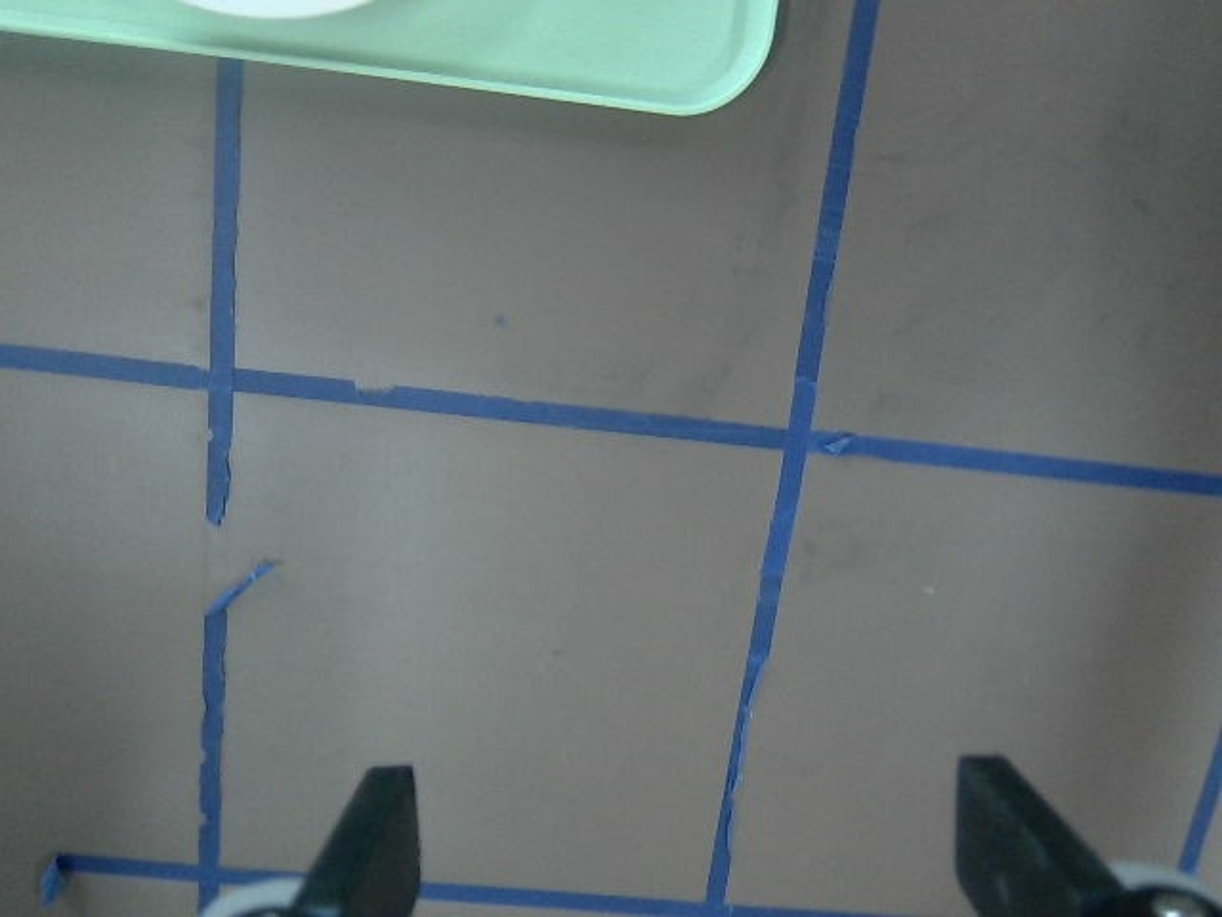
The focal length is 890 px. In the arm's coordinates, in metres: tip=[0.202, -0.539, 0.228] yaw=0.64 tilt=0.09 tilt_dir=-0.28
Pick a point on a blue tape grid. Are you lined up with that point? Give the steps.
Blue tape grid: pixel (222, 377)
Spot straight below the gripper: (618, 504)
Error right in the picture ≈ -0.163 m
Error up in the picture ≈ 0.060 m
Picture right, in the arm's axes = (cos(yaw), sin(yaw)) = (cos(0.64), sin(0.64)) = (0.802, 0.597)
Picture up, in the arm's axes = (-sin(yaw), cos(yaw)) = (-0.597, 0.802)
Move = error right · picture right + error up · picture up = -0.163 · (0.802, 0.597) + 0.060 · (-0.597, 0.802) = (-0.167, -0.049) m
Goal = tip + move = (0.202, -0.539) + (-0.167, -0.049) = (0.035, -0.588) m
Distance to move = √((-0.167)² + (-0.049)²) = 0.174 m
Lined up (within 0.02 m)? 0.174 ≥ 0.02, so no
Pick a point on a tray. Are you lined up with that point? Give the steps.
Tray: pixel (646, 56)
Spot straight below the gripper: (618, 504)
Error right in the picture ≈ 0.014 m
Error up in the picture ≈ 0.180 m
Picture right, in the arm's axes = (cos(yaw), sin(yaw)) = (cos(0.64), sin(0.64)) = (0.802, 0.597)
Picture up, in the arm's axes = (-sin(yaw), cos(yaw)) = (-0.597, 0.802)
Move = error right · picture right + error up · picture up = 0.014 · (0.802, 0.597) + 0.180 · (-0.597, 0.802) = (-0.096, 0.153) m
Goal = tip + move = (0.202, -0.539) + (-0.096, 0.153) = (0.106, -0.386) m
Distance to move = √((-0.096)² + 0.153²) = 0.181 m
Lined up (within 0.02 m)? 0.181 ≥ 0.02, so no
